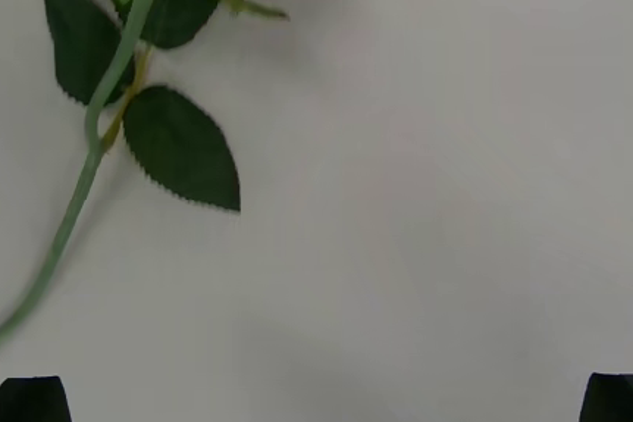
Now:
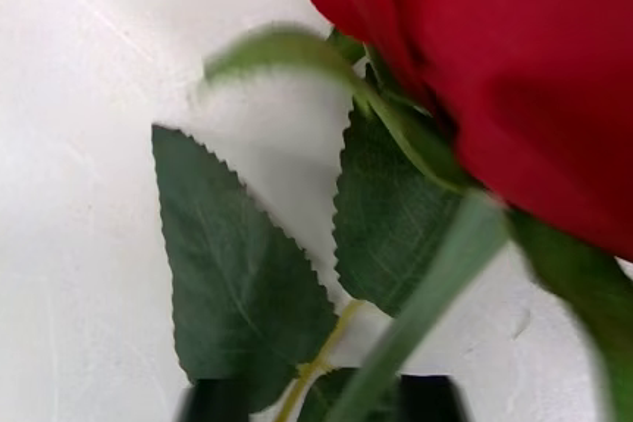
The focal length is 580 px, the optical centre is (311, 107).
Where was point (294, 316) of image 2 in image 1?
[113, 47]
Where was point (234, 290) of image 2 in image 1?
[80, 34]
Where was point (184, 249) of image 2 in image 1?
[56, 19]
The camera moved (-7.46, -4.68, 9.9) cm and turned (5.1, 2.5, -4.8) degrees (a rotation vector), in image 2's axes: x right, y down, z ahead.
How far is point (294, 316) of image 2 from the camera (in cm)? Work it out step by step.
Match in image 1: (113, 47)
Lens distortion: small
Without the rotation = (113, 47) rotated by (-5.1, -2.5, 4.8) degrees = (89, 81)
Parallax in y = 81 - 316 = -235 px
Pixels from centre = 81 - 107 = -26 px
Depth = (focal length * move down - pixels from centre * move ahead) / parallax = (580 * (-4.68) - (-26) * 9.9) / (-235) = (-2714.4 - (-257.4)) / (-235) = -2457 / (-235) = 10.5 cm
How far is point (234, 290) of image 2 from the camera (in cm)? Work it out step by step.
Match in image 1: (80, 34)
Lens distortion: small
Without the rotation = (80, 34) rotated by (-5.1, -2.5, 4.8) degrees = (57, 65)
Parallax in y = 65 - 290 = -225 px
Pixels from centre = 65 - 107 = -42 px
Depth = (focal length * move down - pixels from centre * move ahead) / parallax = (580 * (-4.68) - (-42) * 9.9) / (-225) = (-2714.4 - (-415.8)) / (-225) = -2298.6 / (-225) = 10.2 cm
